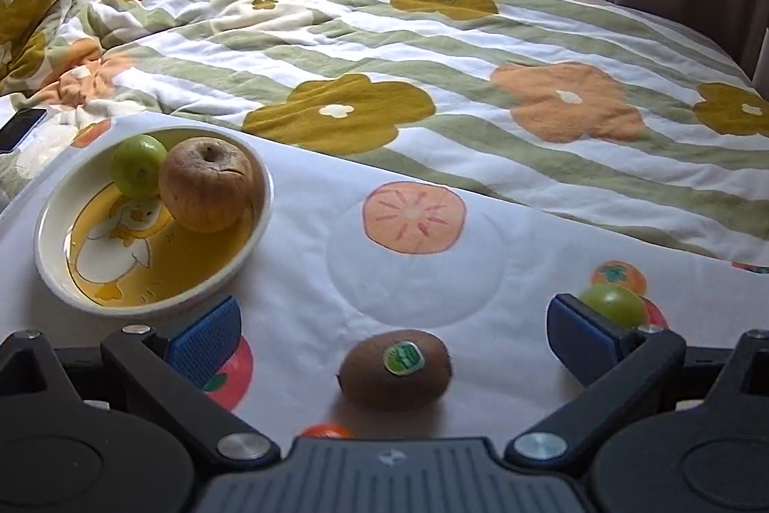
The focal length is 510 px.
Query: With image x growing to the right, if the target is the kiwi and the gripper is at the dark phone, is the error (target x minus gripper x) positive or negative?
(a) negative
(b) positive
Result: b
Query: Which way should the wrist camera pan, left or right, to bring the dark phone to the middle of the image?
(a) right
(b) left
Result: b
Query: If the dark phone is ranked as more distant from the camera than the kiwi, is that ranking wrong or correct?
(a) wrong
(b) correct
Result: b
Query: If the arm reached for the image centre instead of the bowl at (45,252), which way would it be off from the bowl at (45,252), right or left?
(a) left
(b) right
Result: b
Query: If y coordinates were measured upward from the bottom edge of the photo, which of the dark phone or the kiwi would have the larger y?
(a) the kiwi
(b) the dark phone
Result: b
